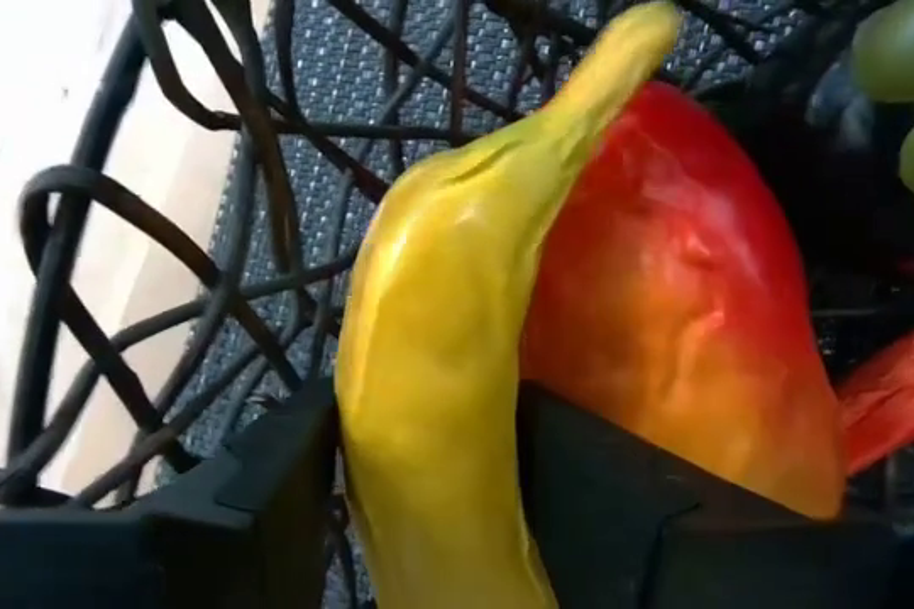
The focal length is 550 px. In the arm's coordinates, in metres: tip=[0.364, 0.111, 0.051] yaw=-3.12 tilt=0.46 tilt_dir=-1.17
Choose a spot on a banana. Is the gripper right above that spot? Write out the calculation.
Banana: at (429, 373)
Spot straight below the gripper: (433, 404)
Offset right in the picture ≈ 0.002 m
Offset up in the picture ≈ 0.008 m
Picture right, in the arm's axes = (cos(yaw), sin(yaw)) = (cos(-3.12), sin(-3.12)) = (-1.000, -0.022)
Picture up, in the arm's axes = (-sin(yaw), cos(yaw)) = (0.022, -1.000)
Move = offset right × picture right + offset up × picture up = 0.002 × (-1.000, -0.022) + 0.008 × (0.022, -1.000) = (-0.002, -0.008) m
Goal = tip + move = (0.364, 0.111) + (-0.002, -0.008) = (0.362, 0.103) m
Distance to move = √((-0.002)² + (-0.008)²) = 0.008 m
Lined up (within 0.02 m)? 0.008 < 0.02, so yes
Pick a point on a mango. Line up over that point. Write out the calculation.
Mango: at (669, 322)
Spot straight below the gripper: (433, 404)
Offset right in the picture ≈ 0.041 m
Offset up in the picture ≈ 0.016 m
Picture right, in the arm's axes = (cos(yaw), sin(yaw)) = (cos(-3.12), sin(-3.12)) = (-1.000, -0.022)
Picture up, in the arm's axes = (-sin(yaw), cos(yaw)) = (0.022, -1.000)
Move = offset right × picture right + offset up × picture up = 0.041 × (-1.000, -0.022) + 0.016 × (0.022, -1.000) = (-0.041, -0.017) m
Goal = tip + move = (0.364, 0.111) + (-0.041, -0.017) = (0.323, 0.094) m
Distance to move = √((-0.041)² + (-0.017)²) = 0.044 m
Already lined up (within 0.02 m)? 0.044 ≥ 0.02, so no
